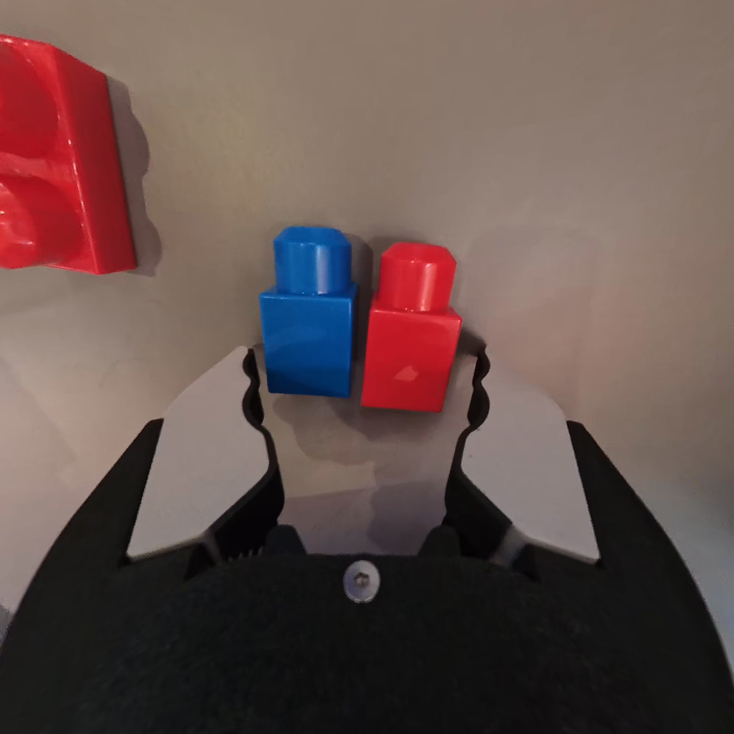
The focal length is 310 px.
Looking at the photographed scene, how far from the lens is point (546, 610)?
1.80 inches

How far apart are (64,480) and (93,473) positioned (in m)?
0.021

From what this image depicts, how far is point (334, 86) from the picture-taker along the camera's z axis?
102mm

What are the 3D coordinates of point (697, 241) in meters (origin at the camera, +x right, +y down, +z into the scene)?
(0.127, -0.048, 0.118)

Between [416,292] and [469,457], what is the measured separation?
5.5 cm

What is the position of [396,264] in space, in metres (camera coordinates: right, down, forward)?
(0.010, -0.034, 0.101)

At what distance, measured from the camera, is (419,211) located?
11.7 cm

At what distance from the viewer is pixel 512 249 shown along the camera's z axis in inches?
4.80

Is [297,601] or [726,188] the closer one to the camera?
[297,601]

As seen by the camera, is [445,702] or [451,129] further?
[451,129]

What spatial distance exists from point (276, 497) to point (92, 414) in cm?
15.2

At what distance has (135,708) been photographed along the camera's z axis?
3.8 cm

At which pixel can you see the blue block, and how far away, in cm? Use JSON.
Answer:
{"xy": [307, 341], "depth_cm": 10.8}

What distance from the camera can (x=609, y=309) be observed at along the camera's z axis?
130mm

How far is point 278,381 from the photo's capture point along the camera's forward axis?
116mm

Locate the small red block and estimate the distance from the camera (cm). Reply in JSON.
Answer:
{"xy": [409, 357], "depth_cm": 10.9}

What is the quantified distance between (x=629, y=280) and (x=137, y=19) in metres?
0.195

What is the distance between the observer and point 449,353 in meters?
0.108

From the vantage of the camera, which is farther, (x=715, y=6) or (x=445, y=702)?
(x=715, y=6)
